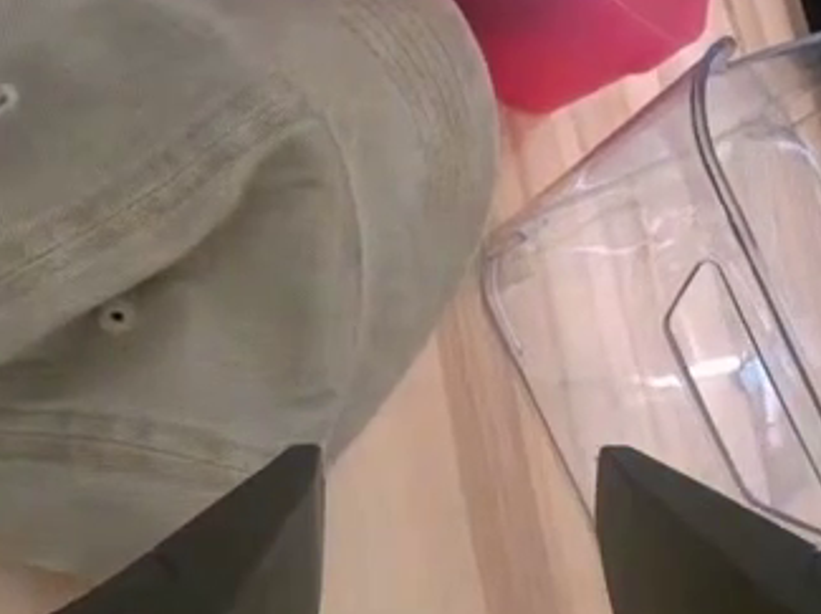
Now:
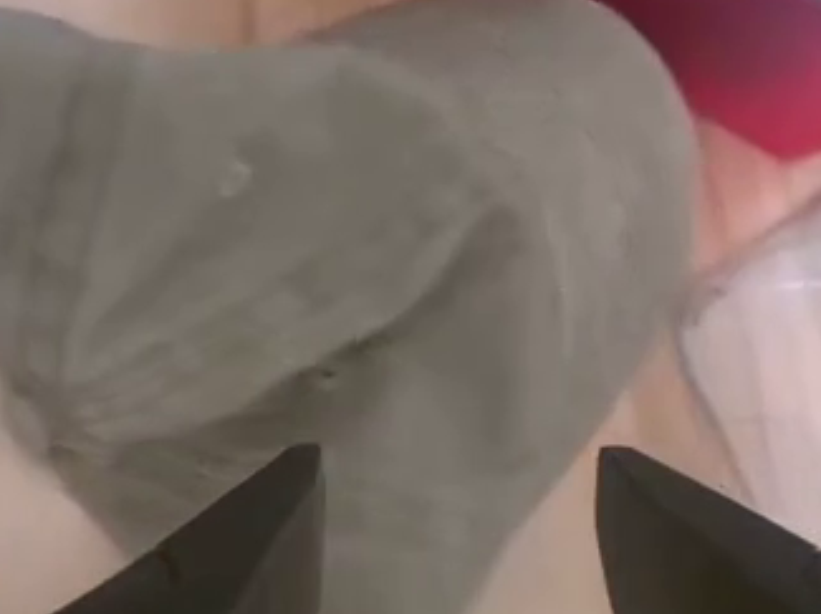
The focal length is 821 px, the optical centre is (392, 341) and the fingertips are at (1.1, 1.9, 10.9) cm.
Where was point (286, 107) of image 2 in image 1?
[55, 24]
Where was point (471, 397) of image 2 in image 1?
[269, 338]
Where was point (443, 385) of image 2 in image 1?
[239, 325]
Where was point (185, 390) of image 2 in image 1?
out of view
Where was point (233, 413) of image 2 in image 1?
[10, 359]
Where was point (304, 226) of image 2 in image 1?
[76, 148]
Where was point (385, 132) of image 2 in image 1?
[162, 50]
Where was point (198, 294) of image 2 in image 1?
out of view
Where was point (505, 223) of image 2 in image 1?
[299, 156]
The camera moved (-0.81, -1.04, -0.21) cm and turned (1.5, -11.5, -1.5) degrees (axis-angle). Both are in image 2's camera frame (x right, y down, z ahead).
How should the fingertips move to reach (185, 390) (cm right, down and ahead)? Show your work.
In image 1: out of view, so can't triangulate
Depth ≈ 16.8 cm
Right of the camera = (x − centre x) × depth ÷ focal length = (185 − 392) × 16.8 ÷ 821 = -4.2 cm
Down from the camera = (y − centre y) × depth ÷ focal length = (390 − 341) × 16.8 ÷ 821 = 1.0 cm
Offset = (right, down, depth) − fingertips = (-4.2, 1.0, 16.8) − (1.1, 1.9, 10.9) = (-5.3, -0.9, 5.9) cm
Is that point where the fingertips would close? no
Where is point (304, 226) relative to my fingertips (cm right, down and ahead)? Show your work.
In image 1: (76, 148)
Lens distortion: small
With the camera's turn undone = (76, 148) rotated by (-1.5, 11.5, 1.5) degrees = (260, 175)
Disparity in y = 175 − 226 = -51 px
Pixels from centre = 175 − 341 = -166 px
Depth = (focal length × move down − pixels from centre × move ahead) ÷ disparity = (821 × (-1.04) − (-166) × (-0.21)) ÷ (-51) = (-853.84 − 34.86) ÷ (-51) = -888.7 ÷ (-51) = 17.4 cm
Right of the camera = (x − centre x) × depth ÷ focal length = (304 − 392) × 17.4 ÷ 821 = -1.9 cm
Down from the camera = (y − centre y) × depth ÷ focal length = (226 − 341) × 17.4 ÷ 821 = -2.4 cm
Offset = (right, down, depth) − fingertips = (-1.9, -2.4, 17.4) − (1.1, 1.9, 10.9) = (-3.0, -4.3, 6.5) cm
Is that point where the fingertips would close? no
